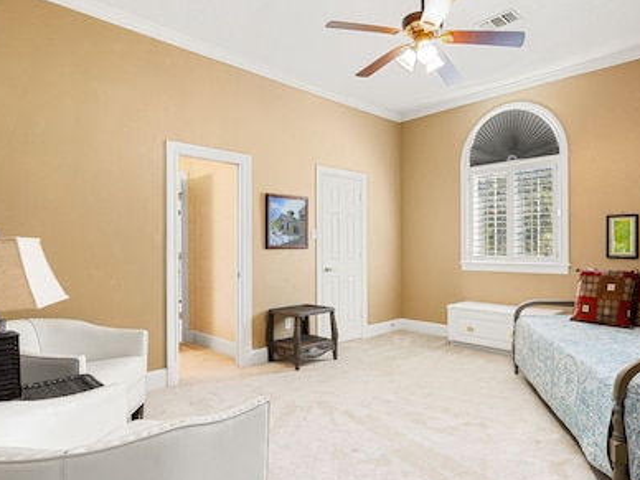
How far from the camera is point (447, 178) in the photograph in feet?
18.3

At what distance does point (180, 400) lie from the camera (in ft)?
12.3

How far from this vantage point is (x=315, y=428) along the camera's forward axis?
2.99 metres

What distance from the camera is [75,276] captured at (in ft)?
12.2

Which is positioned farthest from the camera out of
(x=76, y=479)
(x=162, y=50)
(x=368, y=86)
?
(x=368, y=86)

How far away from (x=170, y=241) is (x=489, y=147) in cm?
360

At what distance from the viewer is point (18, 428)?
158 cm

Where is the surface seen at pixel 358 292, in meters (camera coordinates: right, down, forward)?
(0.53, 0.67, 5.70)

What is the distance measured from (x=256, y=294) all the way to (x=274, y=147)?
5.09 ft

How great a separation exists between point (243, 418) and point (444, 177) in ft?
15.6

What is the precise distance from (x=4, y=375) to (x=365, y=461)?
1691 millimetres

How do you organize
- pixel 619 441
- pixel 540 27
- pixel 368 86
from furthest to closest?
pixel 368 86
pixel 540 27
pixel 619 441

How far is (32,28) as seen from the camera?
360 cm

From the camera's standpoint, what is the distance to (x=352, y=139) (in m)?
5.67

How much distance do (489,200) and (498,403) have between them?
271cm

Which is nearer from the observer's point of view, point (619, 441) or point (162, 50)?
point (619, 441)

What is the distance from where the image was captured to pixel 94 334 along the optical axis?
3.25 meters

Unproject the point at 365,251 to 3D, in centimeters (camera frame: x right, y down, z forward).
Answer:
(63, 15, 577)

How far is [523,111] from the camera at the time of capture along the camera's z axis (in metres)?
4.78

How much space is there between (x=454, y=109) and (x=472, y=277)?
2.14 metres

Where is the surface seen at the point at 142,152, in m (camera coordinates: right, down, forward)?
(-1.41, -0.72, 4.08)

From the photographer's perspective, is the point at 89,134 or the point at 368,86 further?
the point at 368,86

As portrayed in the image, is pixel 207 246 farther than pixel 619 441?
Yes
